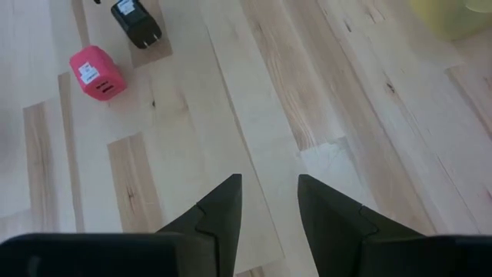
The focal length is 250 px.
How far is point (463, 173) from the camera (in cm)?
21.0
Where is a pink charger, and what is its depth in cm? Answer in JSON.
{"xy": [101, 81], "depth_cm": 24.1}
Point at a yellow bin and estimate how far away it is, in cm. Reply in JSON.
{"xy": [455, 18], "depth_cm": 21.7}
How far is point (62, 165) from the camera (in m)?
0.25
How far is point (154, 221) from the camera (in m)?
0.23
